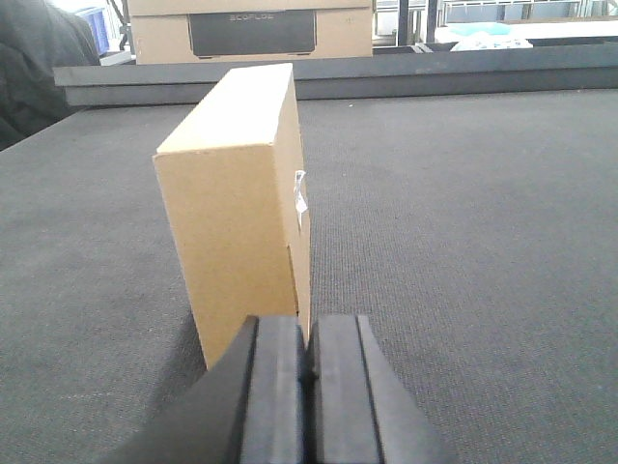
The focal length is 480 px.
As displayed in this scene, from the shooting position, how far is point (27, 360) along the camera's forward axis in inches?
12.63

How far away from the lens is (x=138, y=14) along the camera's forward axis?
95.2 centimetres

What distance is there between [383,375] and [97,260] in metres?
0.393

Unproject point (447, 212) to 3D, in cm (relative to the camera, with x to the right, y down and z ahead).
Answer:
(15.1, 0.0, 48.8)

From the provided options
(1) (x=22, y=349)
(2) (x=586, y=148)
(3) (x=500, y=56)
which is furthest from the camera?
(3) (x=500, y=56)

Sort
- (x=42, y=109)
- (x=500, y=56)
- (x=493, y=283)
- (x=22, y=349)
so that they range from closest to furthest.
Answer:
1. (x=22, y=349)
2. (x=493, y=283)
3. (x=500, y=56)
4. (x=42, y=109)

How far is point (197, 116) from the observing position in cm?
26.6

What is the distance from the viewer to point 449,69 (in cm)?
92.8

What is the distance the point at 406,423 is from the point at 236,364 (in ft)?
0.113

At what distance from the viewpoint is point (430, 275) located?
38.9cm

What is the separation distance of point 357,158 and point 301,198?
1.010 ft

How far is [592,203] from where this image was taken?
0.488 m

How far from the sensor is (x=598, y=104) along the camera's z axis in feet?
2.676

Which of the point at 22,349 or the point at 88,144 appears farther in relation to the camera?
the point at 88,144

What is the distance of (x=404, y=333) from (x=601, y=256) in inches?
7.77

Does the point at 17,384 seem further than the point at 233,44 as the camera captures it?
No

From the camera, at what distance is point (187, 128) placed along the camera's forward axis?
0.804 feet

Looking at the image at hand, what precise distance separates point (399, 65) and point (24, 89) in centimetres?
81.3

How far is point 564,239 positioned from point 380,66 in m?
0.596

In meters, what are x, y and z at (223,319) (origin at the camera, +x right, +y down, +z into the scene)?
(-0.039, 0.056, 0.251)

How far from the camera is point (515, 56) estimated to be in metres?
0.911

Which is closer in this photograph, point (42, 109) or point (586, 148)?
point (586, 148)

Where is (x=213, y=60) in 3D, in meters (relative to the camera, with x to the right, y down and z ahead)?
(-0.171, -0.307, 0.973)
